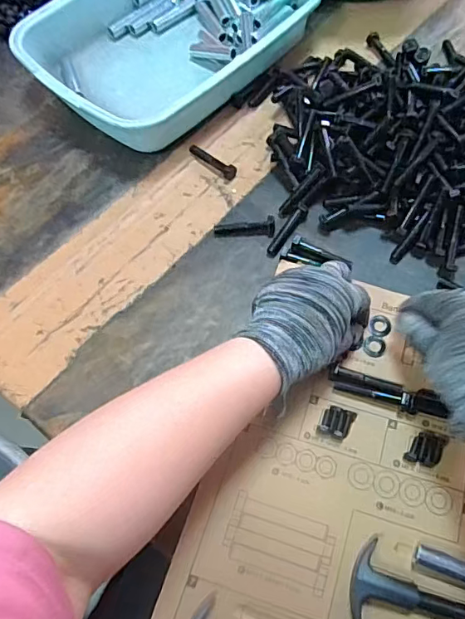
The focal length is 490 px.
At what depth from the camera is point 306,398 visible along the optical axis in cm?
39.7

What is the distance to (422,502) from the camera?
35.4 centimetres

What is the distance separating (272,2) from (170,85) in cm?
16.0

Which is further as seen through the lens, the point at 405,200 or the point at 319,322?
the point at 405,200

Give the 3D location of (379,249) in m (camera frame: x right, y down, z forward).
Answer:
(0.144, -0.058, 0.473)

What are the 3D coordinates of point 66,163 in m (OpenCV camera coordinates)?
(-0.185, -0.162, 0.565)

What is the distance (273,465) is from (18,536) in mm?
192

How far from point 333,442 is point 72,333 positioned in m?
0.256

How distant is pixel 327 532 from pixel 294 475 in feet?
0.153

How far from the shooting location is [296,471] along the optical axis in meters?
0.372

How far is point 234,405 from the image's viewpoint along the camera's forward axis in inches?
12.23

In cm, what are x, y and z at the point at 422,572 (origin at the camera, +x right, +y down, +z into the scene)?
(13.6, 18.8, 33.4)

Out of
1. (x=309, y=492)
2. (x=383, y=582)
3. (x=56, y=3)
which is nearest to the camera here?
(x=383, y=582)

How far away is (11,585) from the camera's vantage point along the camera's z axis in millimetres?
219

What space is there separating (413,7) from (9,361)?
0.645 meters

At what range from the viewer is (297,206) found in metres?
0.487

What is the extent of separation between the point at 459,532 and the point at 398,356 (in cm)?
14.2

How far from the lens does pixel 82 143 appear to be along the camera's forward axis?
57.5 cm

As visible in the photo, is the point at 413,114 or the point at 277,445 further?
the point at 413,114

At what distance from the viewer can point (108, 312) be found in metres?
0.470

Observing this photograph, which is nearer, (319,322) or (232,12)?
(319,322)

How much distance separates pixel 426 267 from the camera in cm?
46.1

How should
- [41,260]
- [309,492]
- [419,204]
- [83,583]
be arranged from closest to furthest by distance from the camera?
[83,583] < [309,492] < [419,204] < [41,260]
